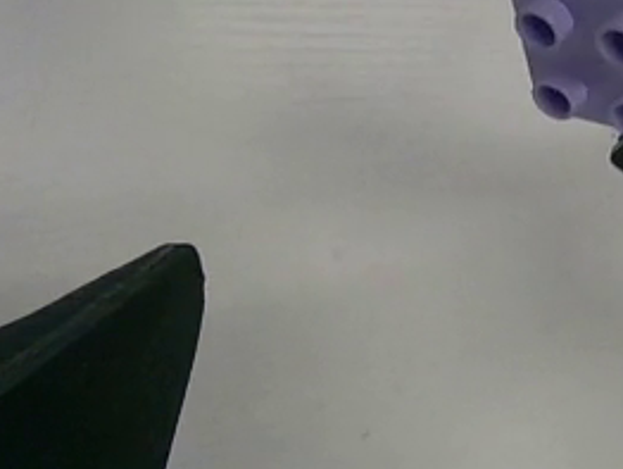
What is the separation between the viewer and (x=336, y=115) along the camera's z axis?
0.307m

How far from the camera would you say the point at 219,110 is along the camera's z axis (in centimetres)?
28.7

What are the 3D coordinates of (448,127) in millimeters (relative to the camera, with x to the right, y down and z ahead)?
(49, -39, 331)

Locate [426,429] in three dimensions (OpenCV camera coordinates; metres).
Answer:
(0.044, 0.072, 0.351)

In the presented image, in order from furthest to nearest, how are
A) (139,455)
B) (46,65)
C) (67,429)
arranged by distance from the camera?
(46,65) > (139,455) > (67,429)

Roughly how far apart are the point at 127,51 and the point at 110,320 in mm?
165

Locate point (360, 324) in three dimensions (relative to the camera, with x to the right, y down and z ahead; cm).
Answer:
(1.8, 3.1, 32.7)

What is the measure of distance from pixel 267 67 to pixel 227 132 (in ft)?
0.078

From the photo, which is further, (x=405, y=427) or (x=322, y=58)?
(x=405, y=427)

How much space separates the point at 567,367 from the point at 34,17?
24.8 centimetres

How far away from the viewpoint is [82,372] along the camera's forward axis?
11.2 cm

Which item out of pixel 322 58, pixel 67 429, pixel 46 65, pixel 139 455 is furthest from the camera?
pixel 322 58

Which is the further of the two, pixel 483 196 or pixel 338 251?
pixel 483 196

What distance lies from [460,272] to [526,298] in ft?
0.122

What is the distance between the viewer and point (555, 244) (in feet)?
1.212

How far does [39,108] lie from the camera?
262mm

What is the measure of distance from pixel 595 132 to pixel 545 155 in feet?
0.098

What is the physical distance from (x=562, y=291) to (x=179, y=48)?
188 millimetres

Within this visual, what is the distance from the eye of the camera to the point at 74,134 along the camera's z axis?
0.268 meters

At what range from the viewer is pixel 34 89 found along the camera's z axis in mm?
260

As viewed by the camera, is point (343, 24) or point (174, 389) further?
point (343, 24)

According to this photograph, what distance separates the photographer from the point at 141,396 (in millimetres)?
131

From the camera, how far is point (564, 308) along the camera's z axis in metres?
0.378
